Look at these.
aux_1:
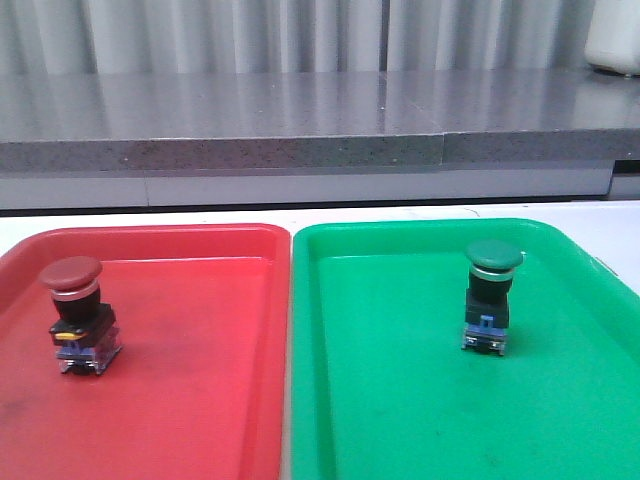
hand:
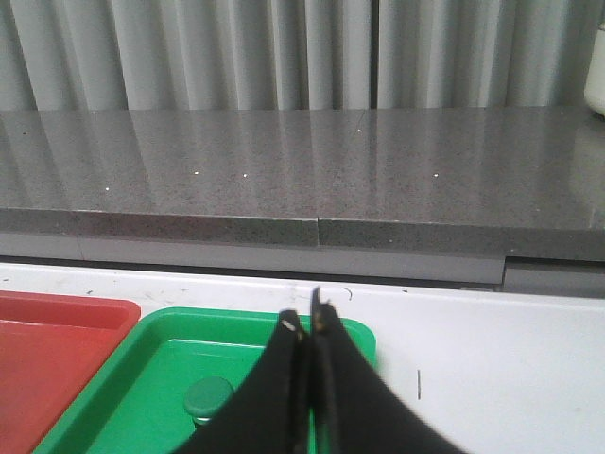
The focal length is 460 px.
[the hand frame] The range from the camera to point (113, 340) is 49 centimetres.
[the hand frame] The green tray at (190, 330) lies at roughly 53 centimetres from the camera.
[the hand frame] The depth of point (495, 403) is 43 centimetres.
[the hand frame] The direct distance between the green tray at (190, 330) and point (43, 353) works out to 16 centimetres.
